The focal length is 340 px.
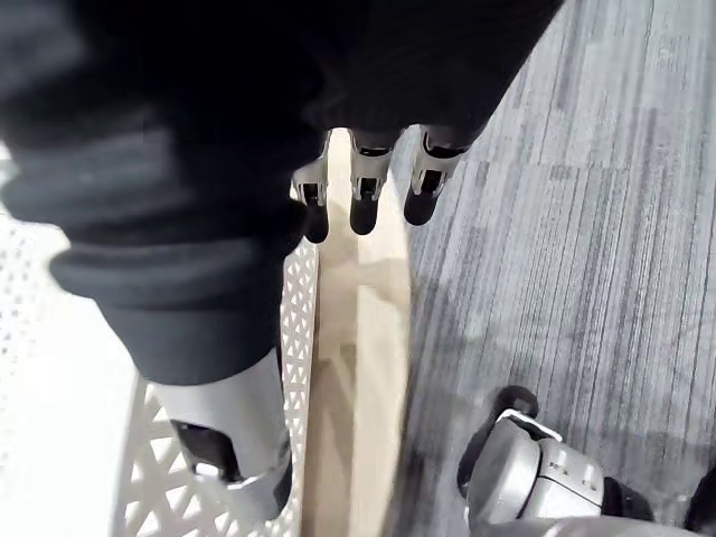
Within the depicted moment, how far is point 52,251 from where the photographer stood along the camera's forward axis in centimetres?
24.9

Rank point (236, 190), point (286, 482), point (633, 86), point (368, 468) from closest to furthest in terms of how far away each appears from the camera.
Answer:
point (236, 190) → point (286, 482) → point (368, 468) → point (633, 86)

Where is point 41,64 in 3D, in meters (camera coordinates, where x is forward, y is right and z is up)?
(0.036, -0.033, 0.024)

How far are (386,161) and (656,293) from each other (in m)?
0.59

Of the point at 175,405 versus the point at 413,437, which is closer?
the point at 175,405

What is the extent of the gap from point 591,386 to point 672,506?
0.19 metres

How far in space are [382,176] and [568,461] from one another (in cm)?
28.3

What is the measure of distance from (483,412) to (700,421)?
29.2cm

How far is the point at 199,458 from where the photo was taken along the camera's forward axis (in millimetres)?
73

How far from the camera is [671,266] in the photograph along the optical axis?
509 millimetres

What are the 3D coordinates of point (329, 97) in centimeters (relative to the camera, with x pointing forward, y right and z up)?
(6.2, -0.3, 3.3)

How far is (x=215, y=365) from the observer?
0.210ft

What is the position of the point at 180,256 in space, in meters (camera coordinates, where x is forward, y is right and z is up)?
(0.053, -0.026, 0.004)

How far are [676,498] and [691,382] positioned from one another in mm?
165

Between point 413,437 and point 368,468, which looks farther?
point 413,437

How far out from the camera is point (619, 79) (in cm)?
57.8

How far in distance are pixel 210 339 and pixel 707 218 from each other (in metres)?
0.73

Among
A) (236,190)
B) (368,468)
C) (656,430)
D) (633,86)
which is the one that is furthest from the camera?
(633,86)

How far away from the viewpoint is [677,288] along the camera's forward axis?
50.2cm

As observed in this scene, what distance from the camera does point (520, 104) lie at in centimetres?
62.1

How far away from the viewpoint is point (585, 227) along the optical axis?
0.55 metres

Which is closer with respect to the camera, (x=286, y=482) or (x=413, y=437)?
(x=286, y=482)

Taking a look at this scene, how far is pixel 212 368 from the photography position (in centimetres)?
6.4
